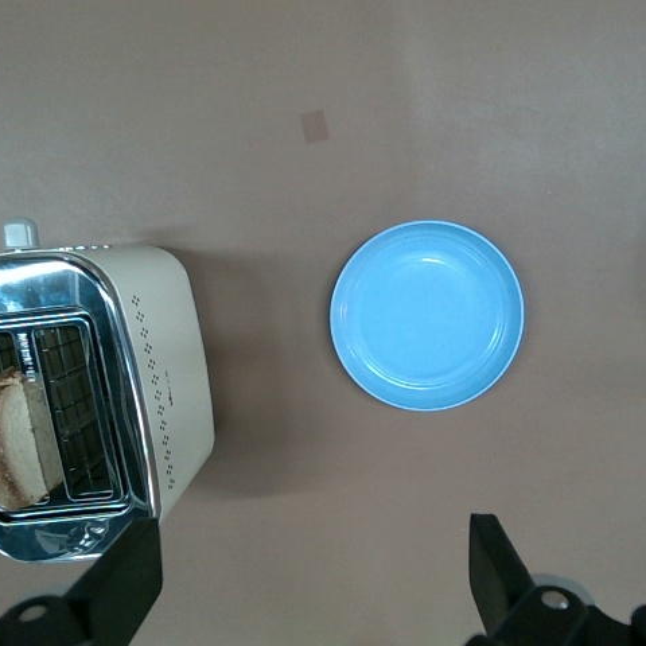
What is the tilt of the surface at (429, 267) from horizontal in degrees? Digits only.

3

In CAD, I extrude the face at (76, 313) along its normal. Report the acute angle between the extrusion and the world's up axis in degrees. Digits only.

7

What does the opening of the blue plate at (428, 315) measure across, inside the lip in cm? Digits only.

18.4

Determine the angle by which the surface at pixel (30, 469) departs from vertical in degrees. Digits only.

5

